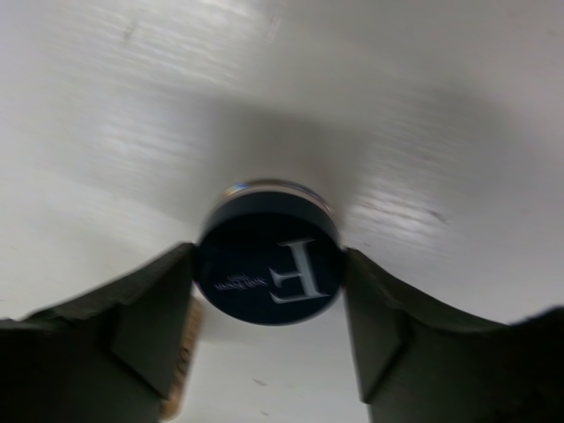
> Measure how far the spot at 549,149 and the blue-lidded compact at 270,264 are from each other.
11.9 centimeters
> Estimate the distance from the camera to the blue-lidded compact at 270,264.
13.9 centimeters
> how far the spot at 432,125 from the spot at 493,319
12.3 centimeters
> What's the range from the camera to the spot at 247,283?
14.4 centimeters
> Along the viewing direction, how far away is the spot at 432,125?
13.2 centimeters
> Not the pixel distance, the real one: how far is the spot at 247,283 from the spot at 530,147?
12.5 centimeters
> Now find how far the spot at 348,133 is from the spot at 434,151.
3.6 centimeters
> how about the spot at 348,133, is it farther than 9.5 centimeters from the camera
Yep
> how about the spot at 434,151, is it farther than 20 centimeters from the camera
Nope
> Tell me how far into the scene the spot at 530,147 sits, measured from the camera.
13.5 centimeters
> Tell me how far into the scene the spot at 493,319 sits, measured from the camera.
18.8 centimeters
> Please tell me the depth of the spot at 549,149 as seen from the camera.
13.5 centimeters
